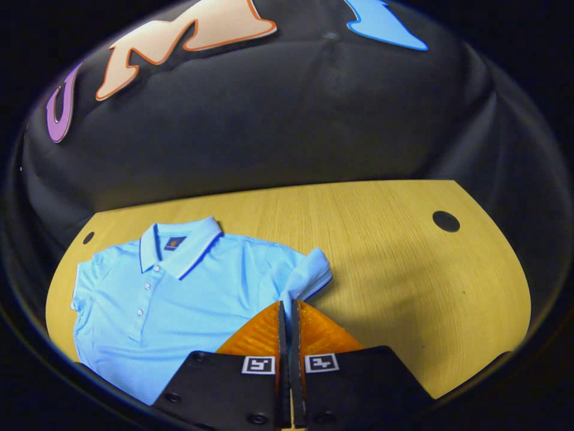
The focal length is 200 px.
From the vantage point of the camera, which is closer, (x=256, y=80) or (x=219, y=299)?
(x=219, y=299)

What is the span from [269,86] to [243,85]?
42mm

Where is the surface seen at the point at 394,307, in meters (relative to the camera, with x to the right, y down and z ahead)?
(0.115, 0.111, 0.158)

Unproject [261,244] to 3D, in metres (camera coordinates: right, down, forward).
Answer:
(-0.035, 0.045, 0.260)

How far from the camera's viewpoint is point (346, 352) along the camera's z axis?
0.198 feet

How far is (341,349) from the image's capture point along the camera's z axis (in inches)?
2.73

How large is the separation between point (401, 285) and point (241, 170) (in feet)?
1.075

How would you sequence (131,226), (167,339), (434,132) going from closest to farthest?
(167,339)
(434,132)
(131,226)

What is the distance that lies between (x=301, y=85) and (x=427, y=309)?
37.6 cm

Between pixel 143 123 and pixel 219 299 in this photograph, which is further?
pixel 143 123

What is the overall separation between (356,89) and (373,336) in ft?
1.238

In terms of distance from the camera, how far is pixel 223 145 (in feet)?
0.985

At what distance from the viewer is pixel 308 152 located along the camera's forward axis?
31.7cm

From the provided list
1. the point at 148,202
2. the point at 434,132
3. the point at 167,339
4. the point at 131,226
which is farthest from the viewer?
the point at 148,202

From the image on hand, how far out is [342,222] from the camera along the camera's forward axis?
27.3cm

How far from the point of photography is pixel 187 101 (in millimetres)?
231

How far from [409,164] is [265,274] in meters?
0.365

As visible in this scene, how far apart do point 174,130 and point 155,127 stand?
0.154 ft

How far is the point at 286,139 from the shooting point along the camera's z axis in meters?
0.298

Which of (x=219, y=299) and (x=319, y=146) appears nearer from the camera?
(x=219, y=299)

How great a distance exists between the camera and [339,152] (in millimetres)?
315

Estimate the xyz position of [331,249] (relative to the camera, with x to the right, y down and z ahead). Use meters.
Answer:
(0.057, 0.049, 0.237)

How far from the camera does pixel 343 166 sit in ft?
1.107
